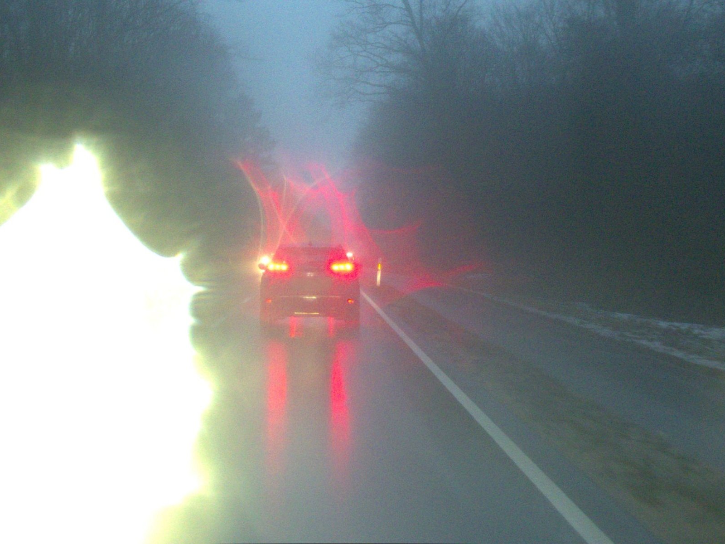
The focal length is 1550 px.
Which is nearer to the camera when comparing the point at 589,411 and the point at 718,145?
the point at 589,411

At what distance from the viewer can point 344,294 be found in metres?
26.0

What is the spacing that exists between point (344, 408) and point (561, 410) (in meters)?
11.4

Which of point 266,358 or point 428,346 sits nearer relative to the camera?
point 428,346

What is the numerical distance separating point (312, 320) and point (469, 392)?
10.0 metres

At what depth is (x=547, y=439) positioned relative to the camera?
12.8 m

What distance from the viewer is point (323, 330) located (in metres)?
26.0

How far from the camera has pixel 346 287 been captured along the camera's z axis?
26011 millimetres

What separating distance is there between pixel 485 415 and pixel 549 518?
16.9ft

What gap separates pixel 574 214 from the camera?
60.1 m

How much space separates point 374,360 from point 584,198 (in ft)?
115

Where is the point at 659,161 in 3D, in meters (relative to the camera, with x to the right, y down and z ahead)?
(8.53, -3.15, 44.65)

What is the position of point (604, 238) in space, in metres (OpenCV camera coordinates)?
(9.29, -1.26, 59.79)

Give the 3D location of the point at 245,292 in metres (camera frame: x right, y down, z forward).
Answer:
(-1.96, 0.33, 25.96)

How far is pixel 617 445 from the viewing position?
12109 millimetres

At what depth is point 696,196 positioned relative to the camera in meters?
45.2

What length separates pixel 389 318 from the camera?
25.9 meters

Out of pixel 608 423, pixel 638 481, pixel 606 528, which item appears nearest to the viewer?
pixel 606 528

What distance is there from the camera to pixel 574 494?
9.50 m

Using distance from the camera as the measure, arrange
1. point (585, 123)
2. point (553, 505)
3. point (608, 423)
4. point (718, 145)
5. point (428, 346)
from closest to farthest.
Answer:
point (553, 505), point (608, 423), point (428, 346), point (718, 145), point (585, 123)

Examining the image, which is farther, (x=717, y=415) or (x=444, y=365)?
(x=444, y=365)

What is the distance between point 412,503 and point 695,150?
3693 centimetres

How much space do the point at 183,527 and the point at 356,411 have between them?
17.4m
